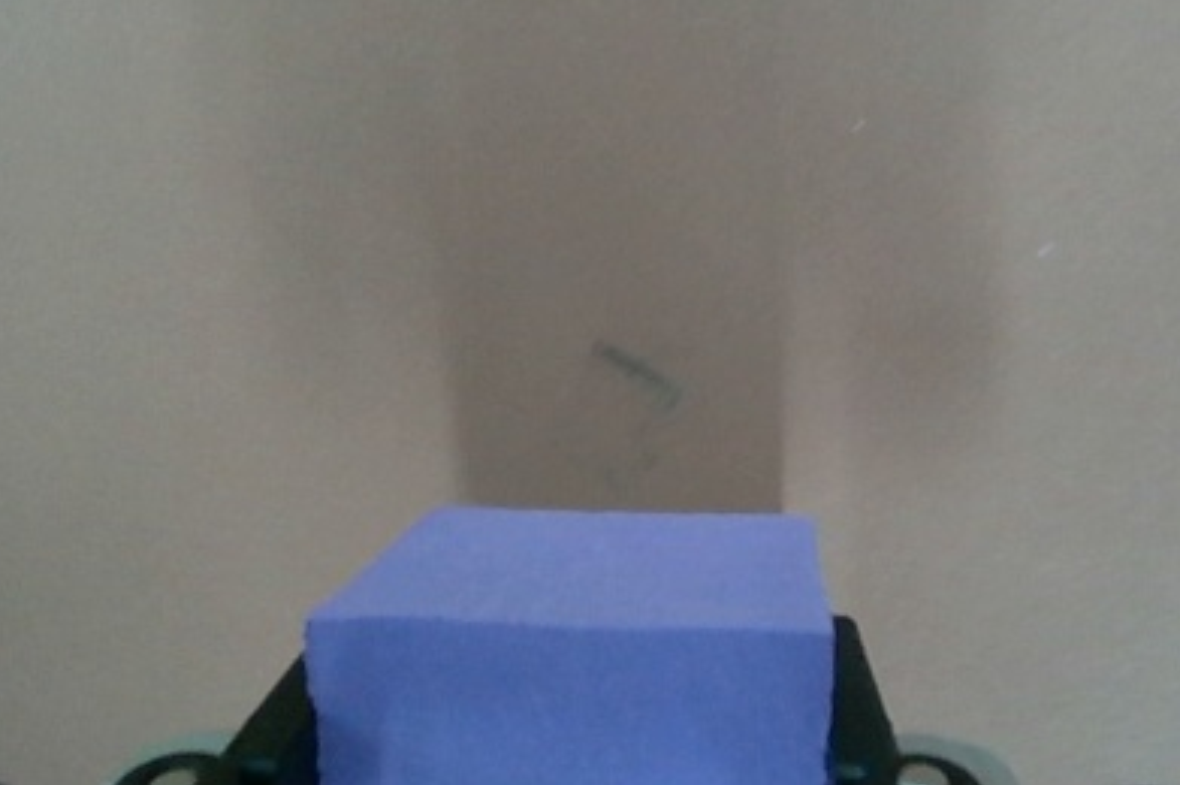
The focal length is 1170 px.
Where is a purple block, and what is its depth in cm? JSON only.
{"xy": [574, 704], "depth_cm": 12.7}
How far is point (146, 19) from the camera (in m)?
0.259
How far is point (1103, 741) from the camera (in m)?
0.210
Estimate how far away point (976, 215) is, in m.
0.216
